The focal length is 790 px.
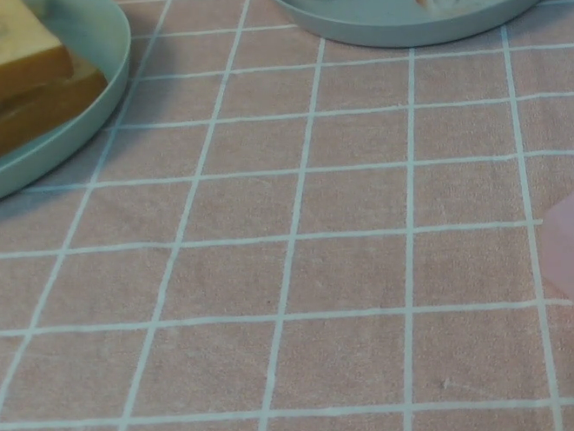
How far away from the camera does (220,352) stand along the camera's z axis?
29.0 centimetres

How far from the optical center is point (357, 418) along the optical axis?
25.9 centimetres

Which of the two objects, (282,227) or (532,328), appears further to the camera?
(282,227)

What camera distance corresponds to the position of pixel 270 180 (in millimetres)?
348

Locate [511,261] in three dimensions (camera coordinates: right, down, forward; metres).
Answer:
(0.084, 0.018, 0.289)

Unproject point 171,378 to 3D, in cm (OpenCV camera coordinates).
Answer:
(-4.0, 5.7, 28.7)

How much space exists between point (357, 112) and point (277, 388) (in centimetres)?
14.8

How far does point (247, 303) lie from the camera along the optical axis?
0.992ft

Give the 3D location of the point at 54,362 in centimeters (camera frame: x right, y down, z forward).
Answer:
(-8.3, 5.3, 30.3)

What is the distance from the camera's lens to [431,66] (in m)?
0.382

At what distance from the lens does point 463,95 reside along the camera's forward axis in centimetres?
36.2

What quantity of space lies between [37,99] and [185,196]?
3.63 inches

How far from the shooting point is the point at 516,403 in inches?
9.82

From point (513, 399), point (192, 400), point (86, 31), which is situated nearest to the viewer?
point (513, 399)

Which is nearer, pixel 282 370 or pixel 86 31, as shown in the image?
pixel 282 370

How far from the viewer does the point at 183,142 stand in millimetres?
378

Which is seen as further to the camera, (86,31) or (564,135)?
(86,31)

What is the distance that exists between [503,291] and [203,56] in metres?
0.222

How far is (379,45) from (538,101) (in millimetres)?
92

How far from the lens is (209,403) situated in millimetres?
276

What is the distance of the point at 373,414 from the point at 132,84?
0.773 ft

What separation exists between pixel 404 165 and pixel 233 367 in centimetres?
11.5

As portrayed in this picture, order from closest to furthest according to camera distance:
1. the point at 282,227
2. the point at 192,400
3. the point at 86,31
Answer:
the point at 192,400
the point at 282,227
the point at 86,31
